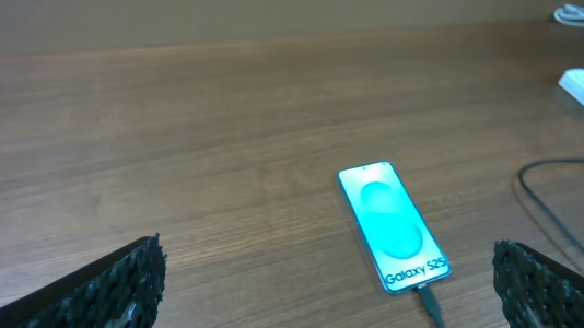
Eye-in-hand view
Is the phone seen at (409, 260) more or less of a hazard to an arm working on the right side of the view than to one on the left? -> more
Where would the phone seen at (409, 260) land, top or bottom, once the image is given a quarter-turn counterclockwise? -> top
